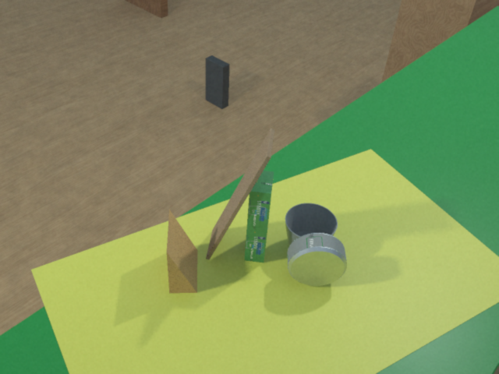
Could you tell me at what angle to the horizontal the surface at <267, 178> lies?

0 deg.

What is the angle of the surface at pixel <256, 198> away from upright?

0 deg.

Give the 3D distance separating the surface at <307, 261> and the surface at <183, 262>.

0.177 meters.

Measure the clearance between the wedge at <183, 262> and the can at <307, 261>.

0.136 meters.

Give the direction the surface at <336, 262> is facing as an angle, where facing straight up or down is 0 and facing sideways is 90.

90 deg.

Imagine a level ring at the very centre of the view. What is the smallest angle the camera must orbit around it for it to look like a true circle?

49 deg.

